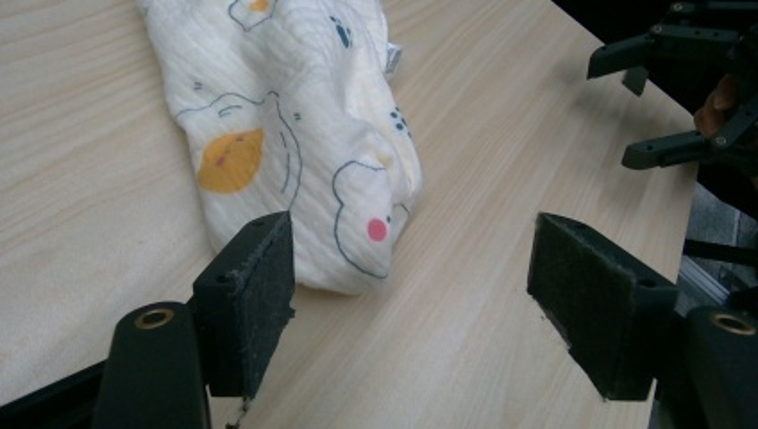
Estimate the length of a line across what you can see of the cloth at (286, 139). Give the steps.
Physical span: about 9.6 cm
Endpoints: (191, 157), (402, 119)
Span in the image = sqrt((402 - 191)^2 + (157 - 119)^2) = 214 px
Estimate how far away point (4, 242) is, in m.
0.140
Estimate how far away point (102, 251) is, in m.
0.150
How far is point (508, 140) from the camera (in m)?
0.262
